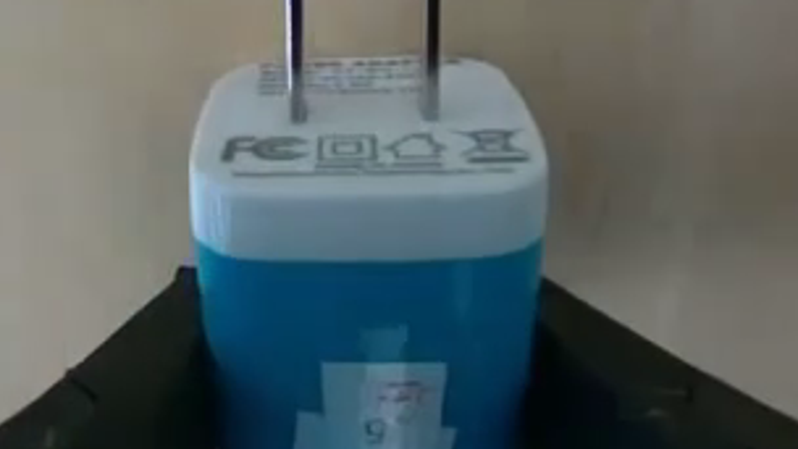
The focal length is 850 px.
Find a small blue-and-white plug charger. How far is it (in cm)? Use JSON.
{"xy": [368, 156], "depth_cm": 7.4}
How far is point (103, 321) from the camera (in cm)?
12.6
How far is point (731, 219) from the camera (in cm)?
10.9
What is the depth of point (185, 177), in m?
0.115
